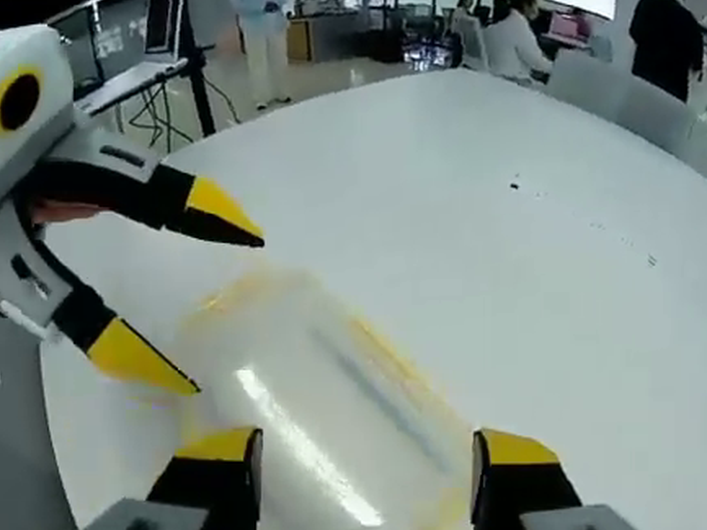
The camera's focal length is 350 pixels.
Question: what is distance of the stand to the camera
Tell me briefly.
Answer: Close to 75.2 cm.

